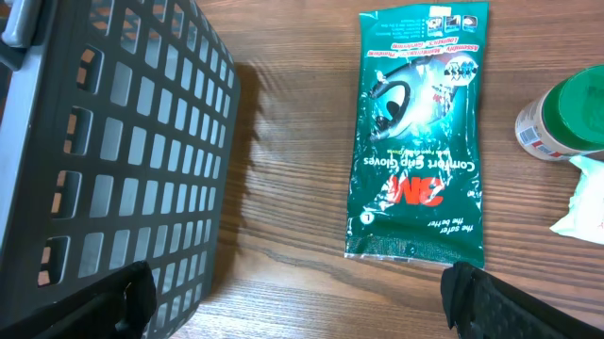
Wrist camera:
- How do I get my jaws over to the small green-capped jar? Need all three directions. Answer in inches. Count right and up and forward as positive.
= (+8.4, +0.1, +6.6)
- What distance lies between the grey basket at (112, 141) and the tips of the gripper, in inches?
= 6.4
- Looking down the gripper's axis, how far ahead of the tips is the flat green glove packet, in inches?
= 9.8
